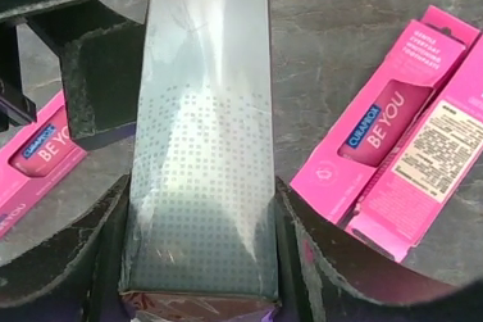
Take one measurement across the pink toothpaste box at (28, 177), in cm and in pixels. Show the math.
Physical size ≈ 4.7 cm
Edge pixels: (0, 149), (44, 194)
Size in pixels = √((44 − 0)² + (194 − 149)²) = 63 px
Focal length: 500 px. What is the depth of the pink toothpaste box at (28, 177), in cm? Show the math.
Depth = focal length × physical size ÷ size in pixels = 500 × 4.7 ÷ 63 = 37.3 cm
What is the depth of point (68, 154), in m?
0.378
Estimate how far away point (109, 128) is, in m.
0.213
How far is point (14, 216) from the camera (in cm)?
38.5
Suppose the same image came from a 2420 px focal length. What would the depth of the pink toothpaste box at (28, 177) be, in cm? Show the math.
Depth = focal length × physical size ÷ size in pixels = 2420 × 4.7 ÷ 63 = 180.5 cm
